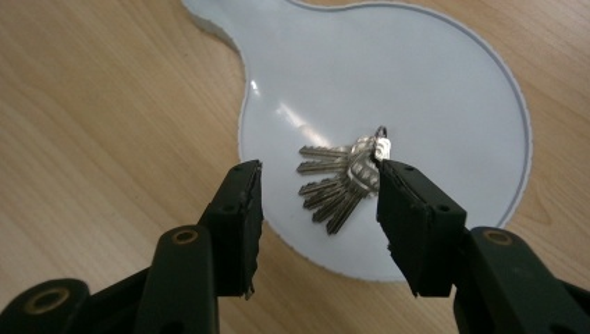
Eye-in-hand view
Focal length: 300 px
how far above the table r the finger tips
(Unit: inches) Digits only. 3.0
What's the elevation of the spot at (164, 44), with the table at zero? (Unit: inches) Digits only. 0.0
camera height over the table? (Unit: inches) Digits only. 7.5
